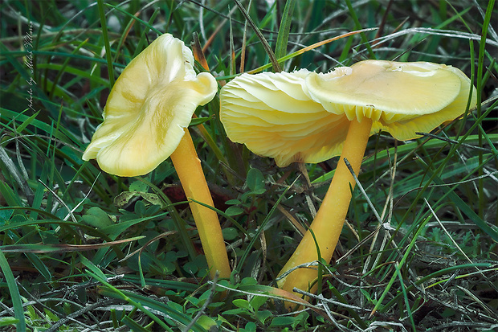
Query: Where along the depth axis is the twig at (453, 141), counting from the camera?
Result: 15.6 centimeters.
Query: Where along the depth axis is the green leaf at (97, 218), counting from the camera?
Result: 15.7 centimeters.
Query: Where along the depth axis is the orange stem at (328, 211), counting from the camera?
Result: 15.4 centimeters.
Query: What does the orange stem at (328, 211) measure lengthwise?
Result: 4.7 centimeters.
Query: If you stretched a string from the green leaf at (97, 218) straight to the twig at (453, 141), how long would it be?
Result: 8.7 centimeters.
